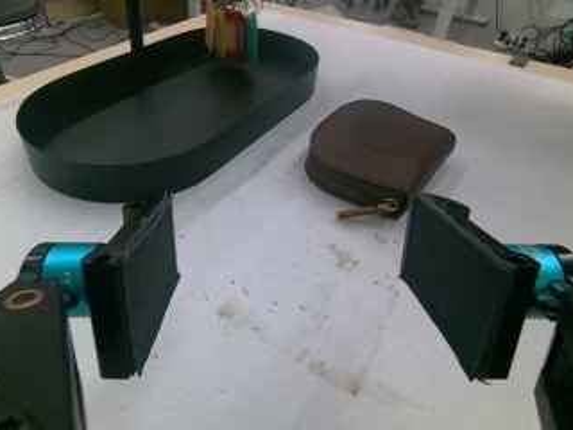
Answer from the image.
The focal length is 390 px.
range to the tags at pixel (230,31)	379 mm
the pouch at pixel (376,153) vs the point at (289,314) nearer camera	the point at (289,314)
lens-to-tray at pixel (99,165) distance	220 mm
camera depth of the point at (308,296)	203 mm
